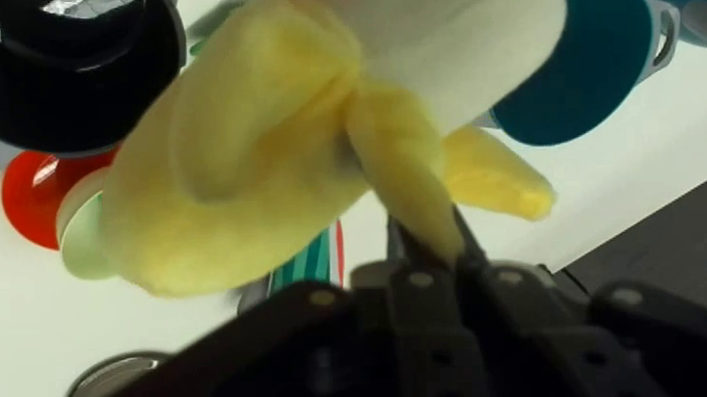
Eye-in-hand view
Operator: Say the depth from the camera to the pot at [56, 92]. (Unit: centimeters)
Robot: Looks like 37.6 cm.
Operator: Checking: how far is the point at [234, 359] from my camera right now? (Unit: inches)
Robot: Around 4.1 in.
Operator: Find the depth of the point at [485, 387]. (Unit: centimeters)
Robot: The point at [485, 387] sits about 9.6 cm away.
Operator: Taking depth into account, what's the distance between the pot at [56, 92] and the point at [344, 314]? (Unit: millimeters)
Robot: Approximately 313 mm.
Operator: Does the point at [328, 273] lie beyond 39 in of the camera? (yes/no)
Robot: no
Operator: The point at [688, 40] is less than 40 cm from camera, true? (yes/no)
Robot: no
